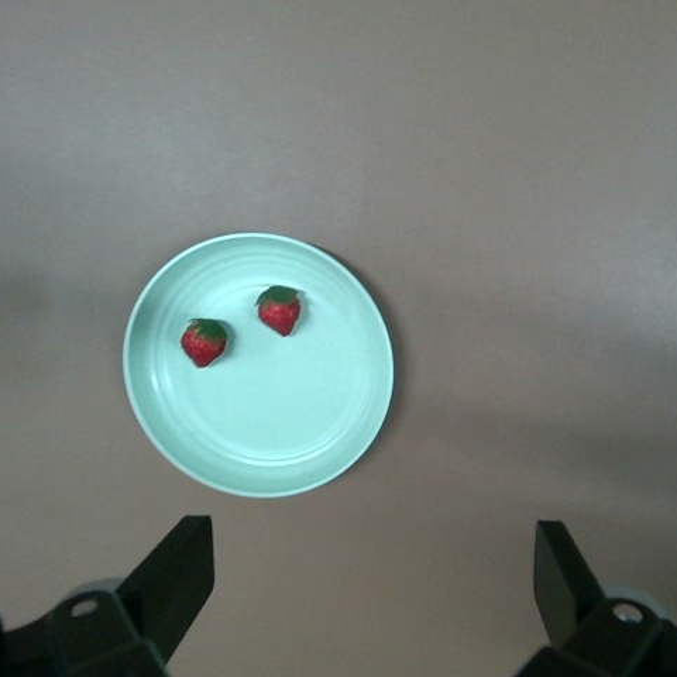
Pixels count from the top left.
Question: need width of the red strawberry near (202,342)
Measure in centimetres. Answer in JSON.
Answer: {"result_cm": 3}

